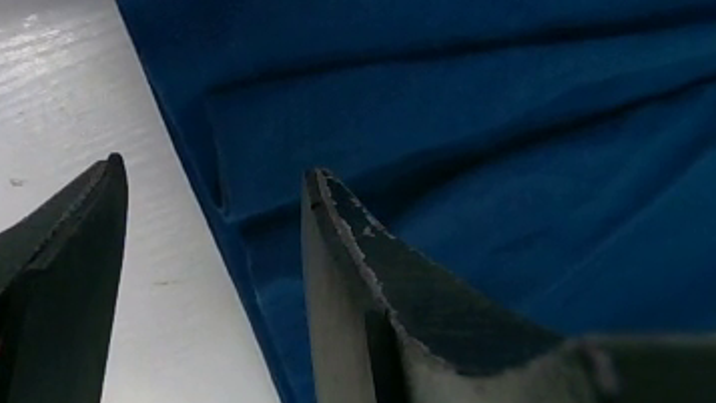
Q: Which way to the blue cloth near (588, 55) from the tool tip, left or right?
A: Right, as far as I can tell.
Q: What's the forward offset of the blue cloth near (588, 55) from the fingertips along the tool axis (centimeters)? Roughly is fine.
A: 7 centimeters more.
